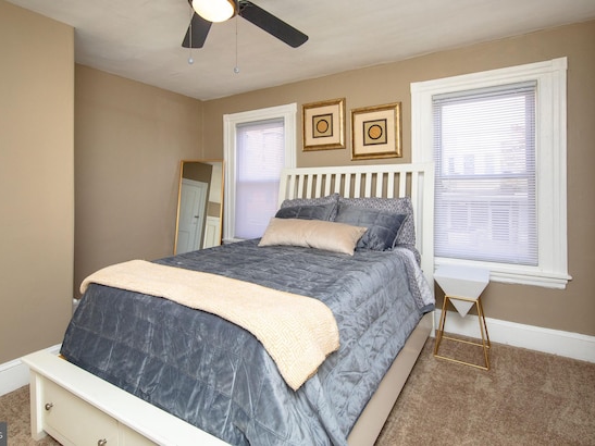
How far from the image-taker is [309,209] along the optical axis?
10.0 feet

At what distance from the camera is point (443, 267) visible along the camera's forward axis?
9.23 ft

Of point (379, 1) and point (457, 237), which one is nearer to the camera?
point (379, 1)

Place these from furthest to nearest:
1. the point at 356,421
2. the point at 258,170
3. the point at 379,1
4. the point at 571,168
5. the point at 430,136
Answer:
1. the point at 258,170
2. the point at 430,136
3. the point at 571,168
4. the point at 379,1
5. the point at 356,421

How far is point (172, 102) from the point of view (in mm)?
4032

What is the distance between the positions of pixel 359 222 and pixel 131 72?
270cm

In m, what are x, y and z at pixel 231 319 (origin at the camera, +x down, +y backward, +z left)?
(0.35, -1.22, 0.24)

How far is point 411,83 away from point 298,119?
119 centimetres

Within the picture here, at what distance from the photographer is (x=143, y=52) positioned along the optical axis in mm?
2892

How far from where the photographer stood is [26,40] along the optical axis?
220cm

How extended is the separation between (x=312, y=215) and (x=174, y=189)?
202 cm

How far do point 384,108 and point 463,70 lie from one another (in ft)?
2.25

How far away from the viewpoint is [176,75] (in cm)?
348

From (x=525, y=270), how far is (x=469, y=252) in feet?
1.34

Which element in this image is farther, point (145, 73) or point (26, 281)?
point (145, 73)

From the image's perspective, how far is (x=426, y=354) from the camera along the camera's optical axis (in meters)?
2.71

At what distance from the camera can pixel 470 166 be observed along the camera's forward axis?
117 inches

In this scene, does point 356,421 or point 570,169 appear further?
point 570,169

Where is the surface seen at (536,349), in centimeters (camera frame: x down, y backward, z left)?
(98, -274, -185)

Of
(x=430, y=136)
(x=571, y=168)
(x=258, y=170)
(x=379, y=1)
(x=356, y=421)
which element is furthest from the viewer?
(x=258, y=170)

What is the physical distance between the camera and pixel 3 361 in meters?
2.14

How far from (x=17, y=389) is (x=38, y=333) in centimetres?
36

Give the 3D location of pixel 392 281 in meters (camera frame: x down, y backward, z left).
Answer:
(0.36, -2.16, -0.58)
